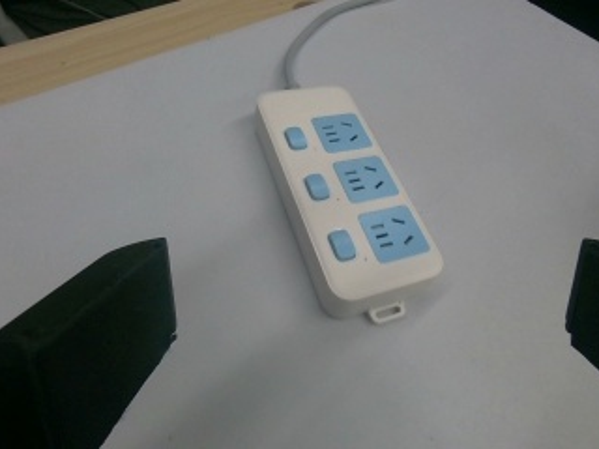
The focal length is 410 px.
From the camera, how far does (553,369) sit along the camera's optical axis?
22.7 cm

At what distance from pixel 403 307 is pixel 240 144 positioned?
0.528ft

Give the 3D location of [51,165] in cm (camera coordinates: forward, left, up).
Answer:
(27.2, 15.7, 3.8)

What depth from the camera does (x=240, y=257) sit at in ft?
0.815

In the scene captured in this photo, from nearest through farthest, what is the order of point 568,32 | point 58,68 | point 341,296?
point 341,296, point 58,68, point 568,32

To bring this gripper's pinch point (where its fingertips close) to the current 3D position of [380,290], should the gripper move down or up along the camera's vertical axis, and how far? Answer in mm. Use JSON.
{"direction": "down", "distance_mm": 28}

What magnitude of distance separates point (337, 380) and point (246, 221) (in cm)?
11.1

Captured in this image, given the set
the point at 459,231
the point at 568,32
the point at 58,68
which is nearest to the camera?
the point at 459,231

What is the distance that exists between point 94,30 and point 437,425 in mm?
413

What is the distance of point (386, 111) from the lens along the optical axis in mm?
337

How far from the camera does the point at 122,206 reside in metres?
0.260

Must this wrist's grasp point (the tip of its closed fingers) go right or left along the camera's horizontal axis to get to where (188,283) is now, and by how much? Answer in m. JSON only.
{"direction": "left", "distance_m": 0.082}

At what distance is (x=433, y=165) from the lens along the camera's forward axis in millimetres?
308

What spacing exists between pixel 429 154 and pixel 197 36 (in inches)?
9.33

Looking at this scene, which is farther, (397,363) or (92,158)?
(92,158)

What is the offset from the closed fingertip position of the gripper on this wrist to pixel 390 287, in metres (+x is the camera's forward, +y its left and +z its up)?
(0.103, -0.030, -0.026)

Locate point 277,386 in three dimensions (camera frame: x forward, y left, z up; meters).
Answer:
(0.210, 0.011, -0.083)

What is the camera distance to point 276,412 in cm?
20.3

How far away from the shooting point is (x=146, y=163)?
0.280 metres

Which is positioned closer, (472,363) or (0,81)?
(472,363)

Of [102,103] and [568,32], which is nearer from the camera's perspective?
[102,103]

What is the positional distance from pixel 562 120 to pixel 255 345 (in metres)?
0.343

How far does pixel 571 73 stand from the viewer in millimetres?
404

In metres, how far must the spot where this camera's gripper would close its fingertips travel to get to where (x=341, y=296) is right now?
0.103

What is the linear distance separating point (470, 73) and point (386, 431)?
1.093 ft

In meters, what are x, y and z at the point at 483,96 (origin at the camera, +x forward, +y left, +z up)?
(0.365, -0.172, 0.120)

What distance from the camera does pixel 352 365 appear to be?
21.9 centimetres
